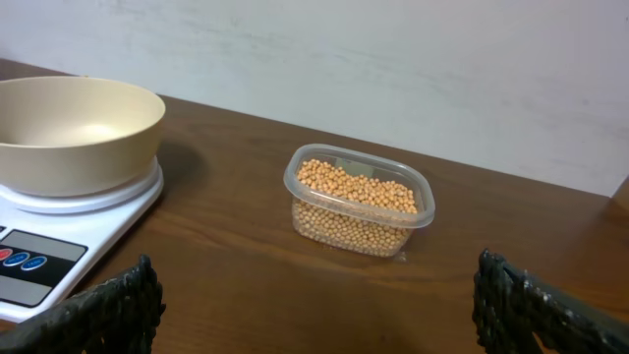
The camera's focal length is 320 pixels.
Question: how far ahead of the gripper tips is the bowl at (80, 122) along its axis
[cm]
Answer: ~27.9 centimeters.

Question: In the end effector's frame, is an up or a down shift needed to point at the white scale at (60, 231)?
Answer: Down.

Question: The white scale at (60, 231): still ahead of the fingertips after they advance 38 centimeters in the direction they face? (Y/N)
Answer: N.

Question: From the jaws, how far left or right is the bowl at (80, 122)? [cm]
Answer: Left 26.6 centimeters.

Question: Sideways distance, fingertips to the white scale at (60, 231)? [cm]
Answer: Left 21.8 centimeters.

